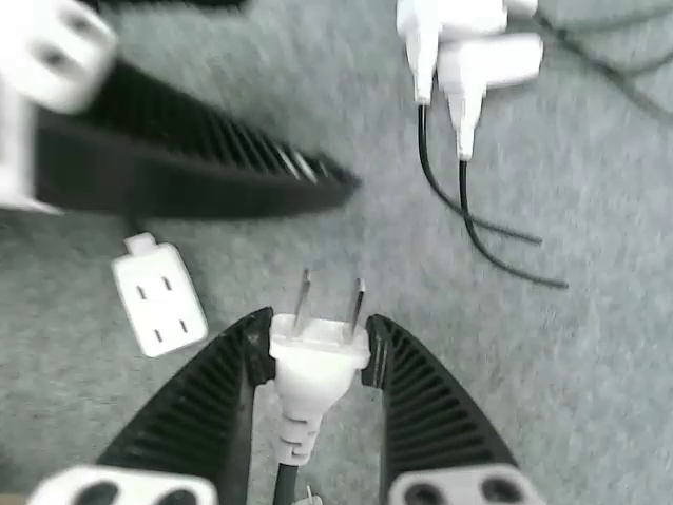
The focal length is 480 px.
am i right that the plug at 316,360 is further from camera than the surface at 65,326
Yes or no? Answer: No
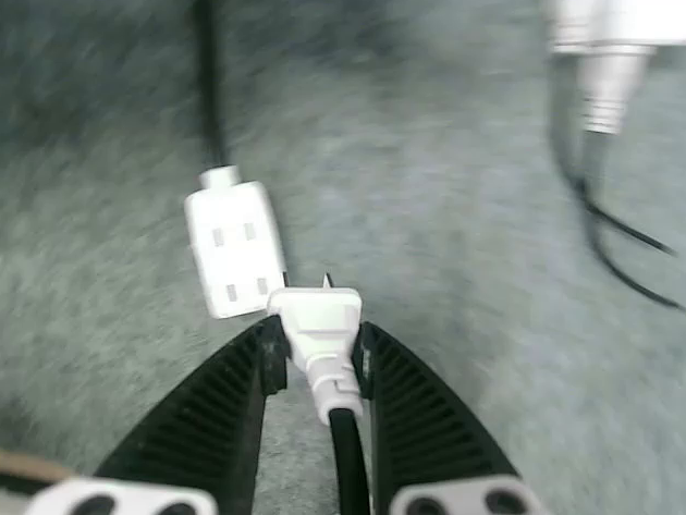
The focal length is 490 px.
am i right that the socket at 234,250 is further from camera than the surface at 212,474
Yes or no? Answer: Yes
